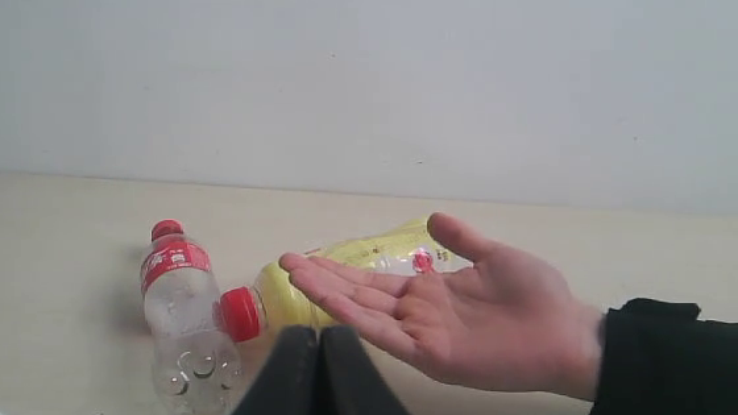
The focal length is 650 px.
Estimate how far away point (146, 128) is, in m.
0.801
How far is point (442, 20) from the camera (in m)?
0.635
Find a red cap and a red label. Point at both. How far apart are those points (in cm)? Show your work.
Red cap: at (241, 316), depth: about 49.9 cm
Red label: at (174, 254), depth: about 54.1 cm
Difference across the image: about 7.5 cm
Depth difference = 54.1 - 49.9 = 4.2 cm
Straight-line distance = sqrt(difference across the image^2 + depth difference^2) = sqrt(7.5^2 + 4.2^2) = 8.6 cm
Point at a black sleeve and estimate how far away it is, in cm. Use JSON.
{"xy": [666, 402], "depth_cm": 30.9}
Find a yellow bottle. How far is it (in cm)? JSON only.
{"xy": [270, 304], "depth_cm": 50.7}
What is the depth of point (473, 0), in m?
0.617
